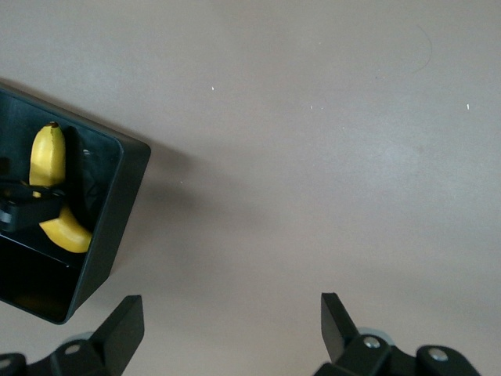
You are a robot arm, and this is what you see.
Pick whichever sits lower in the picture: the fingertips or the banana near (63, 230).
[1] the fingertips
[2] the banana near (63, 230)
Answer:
[1] the fingertips
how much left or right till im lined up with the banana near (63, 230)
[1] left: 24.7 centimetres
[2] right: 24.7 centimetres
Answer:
[1] left: 24.7 centimetres
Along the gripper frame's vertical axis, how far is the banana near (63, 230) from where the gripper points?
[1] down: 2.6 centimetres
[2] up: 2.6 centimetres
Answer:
[1] down: 2.6 centimetres
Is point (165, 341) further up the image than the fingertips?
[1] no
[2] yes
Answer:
[1] no
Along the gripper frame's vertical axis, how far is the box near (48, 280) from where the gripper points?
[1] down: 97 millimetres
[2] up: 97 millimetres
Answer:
[1] down: 97 millimetres
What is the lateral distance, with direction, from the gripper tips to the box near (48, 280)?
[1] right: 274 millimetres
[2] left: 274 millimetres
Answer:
[2] left: 274 millimetres
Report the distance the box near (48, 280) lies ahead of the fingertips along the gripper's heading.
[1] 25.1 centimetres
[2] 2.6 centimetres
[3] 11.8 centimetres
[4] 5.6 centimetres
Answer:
[1] 25.1 centimetres
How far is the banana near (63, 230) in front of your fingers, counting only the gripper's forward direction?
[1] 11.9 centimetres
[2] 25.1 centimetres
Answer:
[2] 25.1 centimetres
